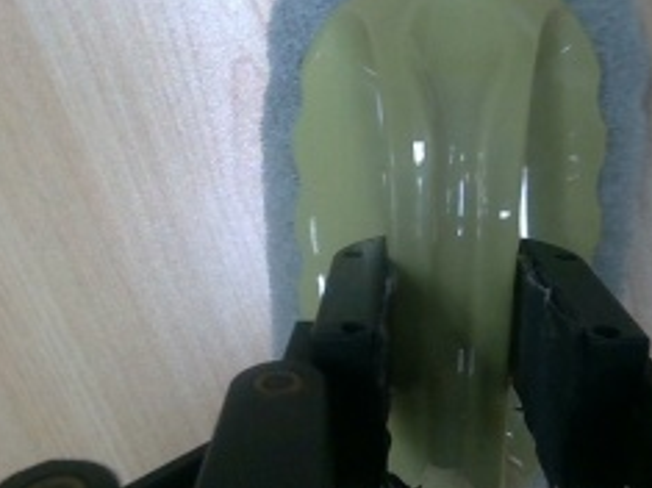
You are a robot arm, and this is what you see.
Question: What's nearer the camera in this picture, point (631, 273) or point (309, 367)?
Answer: point (309, 367)

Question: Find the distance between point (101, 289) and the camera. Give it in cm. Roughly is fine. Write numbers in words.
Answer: seventeen centimetres

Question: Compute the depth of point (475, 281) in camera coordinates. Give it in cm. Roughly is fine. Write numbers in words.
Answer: nine centimetres

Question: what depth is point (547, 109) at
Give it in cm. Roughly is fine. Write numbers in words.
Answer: nine centimetres

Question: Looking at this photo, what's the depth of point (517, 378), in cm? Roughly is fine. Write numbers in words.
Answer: nine centimetres

